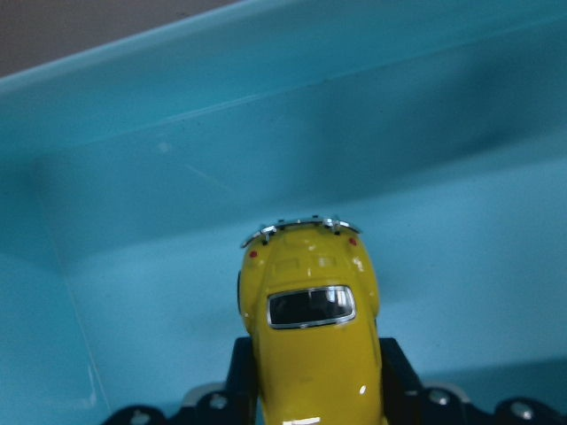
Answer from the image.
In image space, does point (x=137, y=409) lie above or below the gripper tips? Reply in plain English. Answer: In the image, point (x=137, y=409) is below the gripper tips.
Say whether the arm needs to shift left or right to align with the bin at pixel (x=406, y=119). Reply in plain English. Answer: The bin at pixel (x=406, y=119) is positioned to the gripper's right.
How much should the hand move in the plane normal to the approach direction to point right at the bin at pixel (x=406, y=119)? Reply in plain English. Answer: To line the gripper up with the bin at pixel (x=406, y=119) in its own frame, it should move 45 millimeters to the right and 97 millimeters up.
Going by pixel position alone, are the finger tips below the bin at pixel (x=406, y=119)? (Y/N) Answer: Y.
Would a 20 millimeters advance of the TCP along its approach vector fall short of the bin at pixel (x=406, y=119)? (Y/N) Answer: Y
